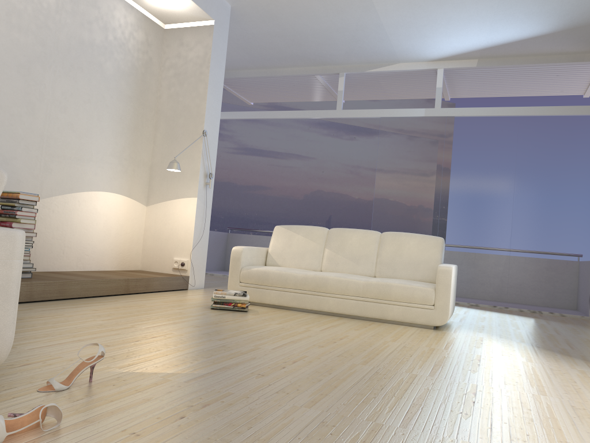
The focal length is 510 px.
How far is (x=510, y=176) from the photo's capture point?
724cm

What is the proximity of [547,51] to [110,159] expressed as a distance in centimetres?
592

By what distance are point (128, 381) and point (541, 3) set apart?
5.93 metres

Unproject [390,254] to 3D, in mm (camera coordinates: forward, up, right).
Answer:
(5181, -336, 967)

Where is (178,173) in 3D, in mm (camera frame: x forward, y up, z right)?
(6156, 573, -1406)

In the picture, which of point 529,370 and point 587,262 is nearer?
point 529,370

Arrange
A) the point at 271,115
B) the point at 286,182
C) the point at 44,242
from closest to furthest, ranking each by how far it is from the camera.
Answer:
the point at 44,242 < the point at 271,115 < the point at 286,182

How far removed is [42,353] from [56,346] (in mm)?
163

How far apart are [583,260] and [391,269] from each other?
132 inches

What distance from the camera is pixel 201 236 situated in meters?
6.13

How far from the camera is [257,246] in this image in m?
9.77

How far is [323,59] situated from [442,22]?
6.96 feet

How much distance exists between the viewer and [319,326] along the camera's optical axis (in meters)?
4.02

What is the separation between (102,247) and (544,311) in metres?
5.74

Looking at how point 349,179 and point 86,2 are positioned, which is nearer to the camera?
point 86,2

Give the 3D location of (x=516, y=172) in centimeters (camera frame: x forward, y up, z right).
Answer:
(722, 70, 313)

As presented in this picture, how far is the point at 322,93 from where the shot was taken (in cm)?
950

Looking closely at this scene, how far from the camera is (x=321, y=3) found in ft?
20.4

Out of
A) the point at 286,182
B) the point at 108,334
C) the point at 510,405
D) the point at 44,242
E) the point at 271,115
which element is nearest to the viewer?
the point at 510,405

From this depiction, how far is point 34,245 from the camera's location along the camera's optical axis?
189 inches

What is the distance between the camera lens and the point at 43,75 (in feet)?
15.6

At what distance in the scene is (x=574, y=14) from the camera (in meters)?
5.94

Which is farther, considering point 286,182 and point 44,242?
point 286,182
